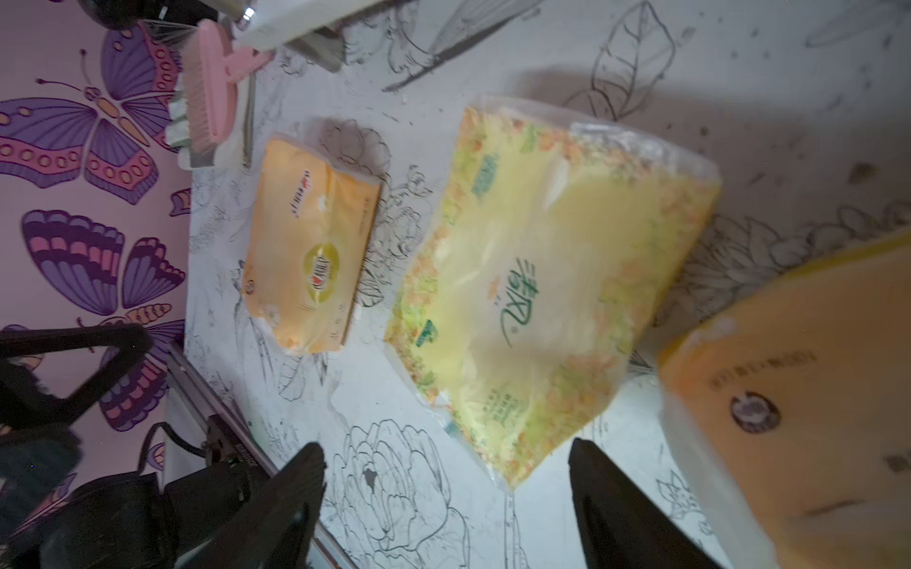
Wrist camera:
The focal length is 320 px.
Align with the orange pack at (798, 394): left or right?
Right

